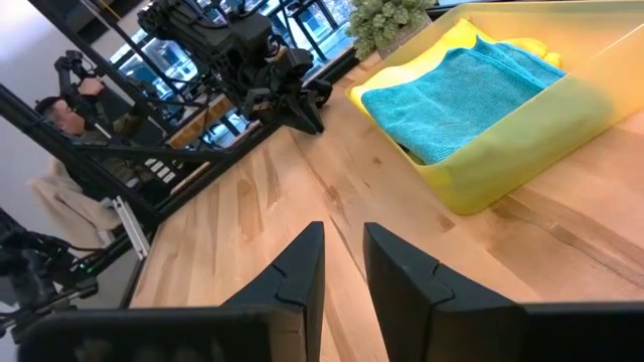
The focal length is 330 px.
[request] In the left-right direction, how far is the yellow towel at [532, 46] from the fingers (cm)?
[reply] 19.7 right
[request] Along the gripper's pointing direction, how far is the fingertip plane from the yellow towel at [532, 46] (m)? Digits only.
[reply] 0.249
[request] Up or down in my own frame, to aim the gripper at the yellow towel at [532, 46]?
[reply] up
